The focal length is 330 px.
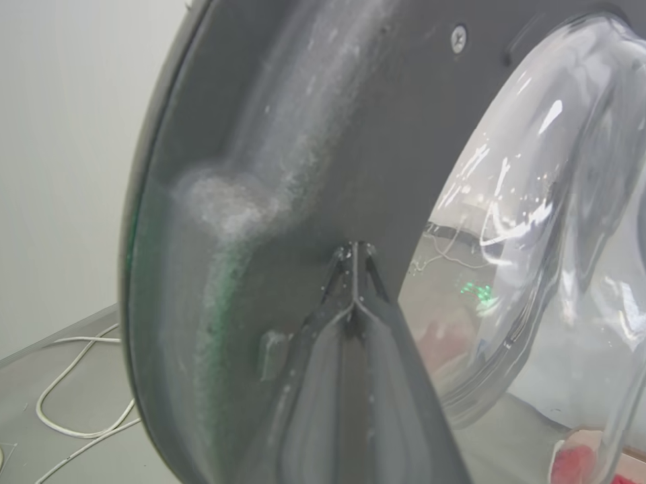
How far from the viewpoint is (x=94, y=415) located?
68.2 cm

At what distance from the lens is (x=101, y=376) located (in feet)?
2.490

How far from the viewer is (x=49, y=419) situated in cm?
67.7

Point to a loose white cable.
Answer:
[40, 405]

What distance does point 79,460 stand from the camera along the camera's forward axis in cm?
61.0

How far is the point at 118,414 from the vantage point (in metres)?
0.684
